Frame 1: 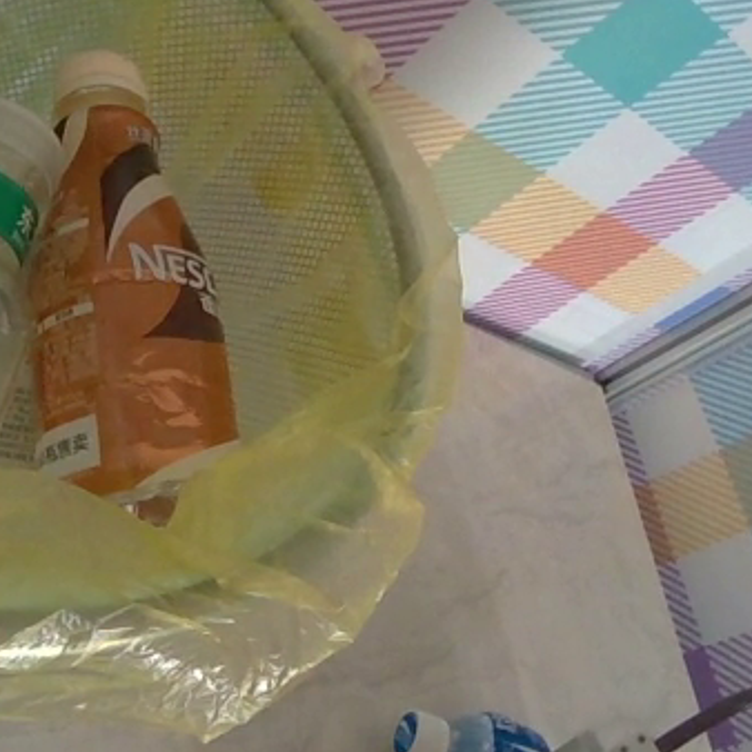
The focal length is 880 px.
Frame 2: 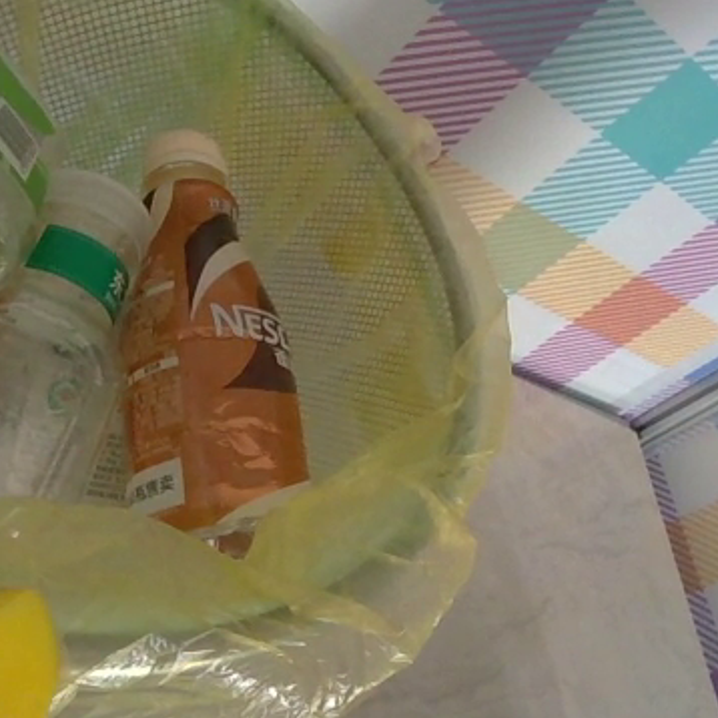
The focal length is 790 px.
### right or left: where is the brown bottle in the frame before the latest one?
left

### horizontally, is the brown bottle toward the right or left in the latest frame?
left

